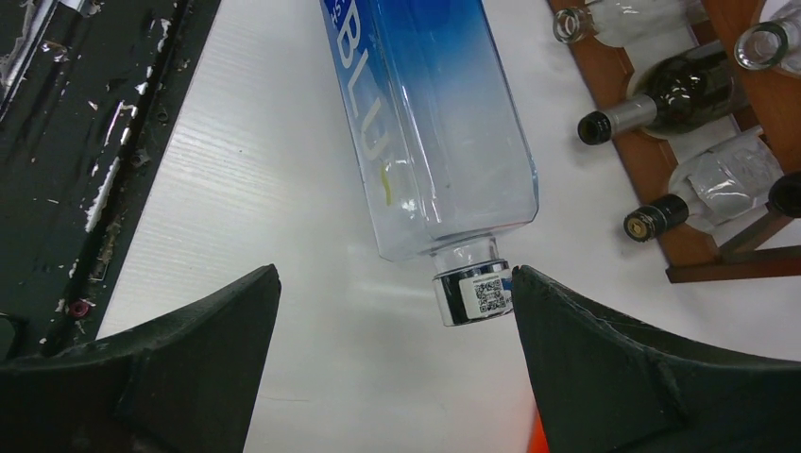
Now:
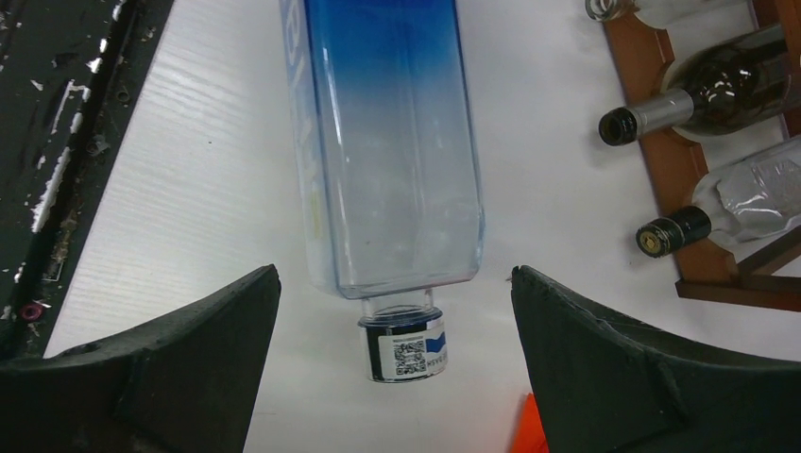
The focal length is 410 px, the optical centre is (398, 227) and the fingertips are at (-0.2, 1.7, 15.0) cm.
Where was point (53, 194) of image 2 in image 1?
[104, 198]
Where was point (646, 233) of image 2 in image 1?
[632, 220]
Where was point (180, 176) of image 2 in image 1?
[220, 179]
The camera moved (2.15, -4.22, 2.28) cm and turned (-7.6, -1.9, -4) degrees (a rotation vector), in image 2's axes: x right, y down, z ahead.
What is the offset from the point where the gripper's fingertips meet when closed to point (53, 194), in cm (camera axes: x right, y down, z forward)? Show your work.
In image 1: (104, 198)
Lens distortion: small
With the camera's turn undone = (104, 198) rotated by (7.6, 1.9, 4) degrees = (123, 124)
Disparity in x = 123 - 53 = 70 px
Pixels from centre = 123 - 398 = -275 px
Depth = (focal length * move right - pixels from centre * move ahead) / disparity = (410 * 2.15 - (-275) * 2.28) / 70 = (881.5 - (-627)) / 70 = 1508.5 / 70 = 21.6 cm
Right of the camera ≈ -18.4 cm
Down from the camera ≈ -1.8 cm
From the fingertips = (right, down, depth) - fingertips = (-18.4, -1.8, 21.6) - (-0.2, 1.7, 15.0) = (-18.2, -3.5, 6.6) cm
Between the fingers? no
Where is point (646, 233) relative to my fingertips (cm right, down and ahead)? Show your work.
In image 1: (632, 220)
Lens distortion: small
With the camera's turn undone = (632, 220) rotated by (7.6, 1.9, 4) degrees = (654, 182)
Disparity in y = 182 - 233 = -51 px
Pixels from centre = 182 - 227 = -45 px
Depth = (focal length * move down - pixels from centre * move ahead) / disparity = (410 * (-4.22) - (-45) * 2.28) / (-51) = (-1730.2 - (-102.6)) / (-51) = -1627.6 / (-51) = 31.9 cm
Right of the camera ≈ 19.5 cm
Down from the camera ≈ 0.4 cm
From the fingertips = (right, down, depth) - fingertips = (19.5, 0.4, 31.9) - (-0.2, 1.7, 15.0) = (19.7, -1.3, 16.9) cm
Between the fingers? no
